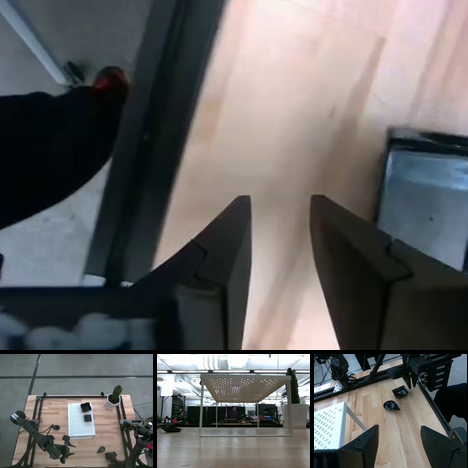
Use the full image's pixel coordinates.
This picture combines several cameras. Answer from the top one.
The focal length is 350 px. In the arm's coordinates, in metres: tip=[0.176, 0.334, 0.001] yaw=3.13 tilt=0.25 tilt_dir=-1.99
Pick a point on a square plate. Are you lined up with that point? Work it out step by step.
Square plate: pixel (456, 211)
Spot straight below the gripper: (285, 206)
Gap right in the picture ≈ 0.056 m
Gap up in the picture ≈ 0.000 m
Picture right, in the arm's axes = (cos(yaw), sin(yaw)) = (cos(3.13), sin(3.13)) = (-1.000, 0.012)
Picture up, in the arm's axes = (-sin(yaw), cos(yaw)) = (-0.012, -1.000)
Move = gap right × picture right + gap up × picture up = 0.056 × (-1.000, 0.012) + 0.000 × (-0.012, -1.000) = (-0.056, 0.001) m
Target = tip + move = (0.176, 0.334) + (-0.056, 0.001) = (0.120, 0.335) m
Length of the move = √((-0.056)² + 0.001²) = 0.056 m
Lined up (within 0.02 m)? 0.056 ≥ 0.02, so no
